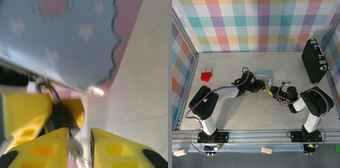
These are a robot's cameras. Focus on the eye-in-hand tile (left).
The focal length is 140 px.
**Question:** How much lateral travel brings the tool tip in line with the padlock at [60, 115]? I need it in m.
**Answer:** 0.015 meters left

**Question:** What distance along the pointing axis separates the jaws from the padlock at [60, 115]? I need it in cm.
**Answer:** About 1.8 centimeters

